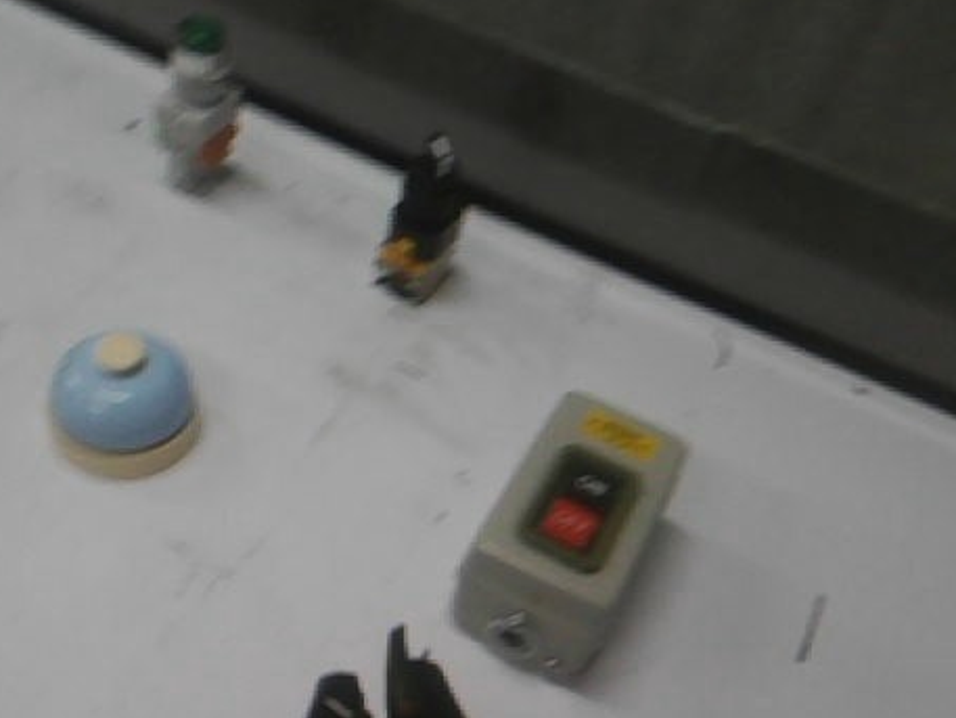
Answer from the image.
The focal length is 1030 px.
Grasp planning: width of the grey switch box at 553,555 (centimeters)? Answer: 5.3cm
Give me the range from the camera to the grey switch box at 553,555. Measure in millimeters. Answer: 360mm
